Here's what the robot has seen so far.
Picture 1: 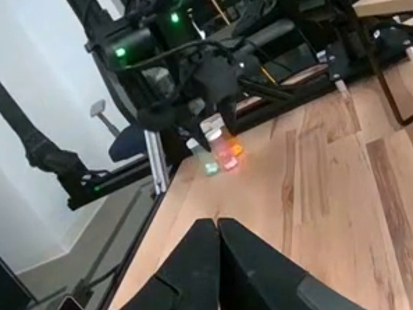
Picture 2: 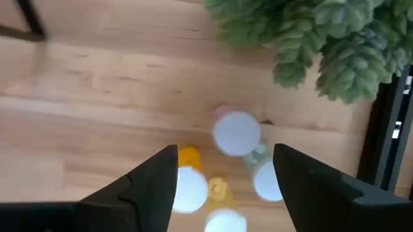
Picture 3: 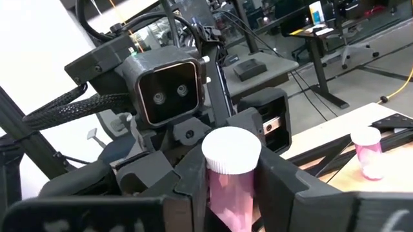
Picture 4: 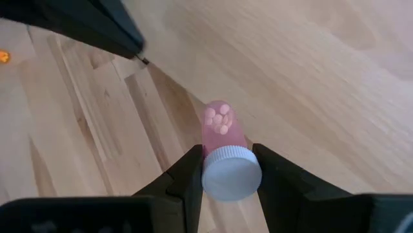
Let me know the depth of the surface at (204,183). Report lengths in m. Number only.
0.088

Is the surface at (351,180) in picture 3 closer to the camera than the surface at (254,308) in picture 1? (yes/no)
no

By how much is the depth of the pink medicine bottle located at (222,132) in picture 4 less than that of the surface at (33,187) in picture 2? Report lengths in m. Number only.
0.094

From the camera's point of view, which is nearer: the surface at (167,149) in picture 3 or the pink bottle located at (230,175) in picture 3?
pink bottle located at (230,175) in picture 3

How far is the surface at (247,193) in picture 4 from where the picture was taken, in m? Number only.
0.091

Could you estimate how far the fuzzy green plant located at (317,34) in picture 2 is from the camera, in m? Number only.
0.090

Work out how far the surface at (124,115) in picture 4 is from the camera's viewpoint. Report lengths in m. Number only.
0.343

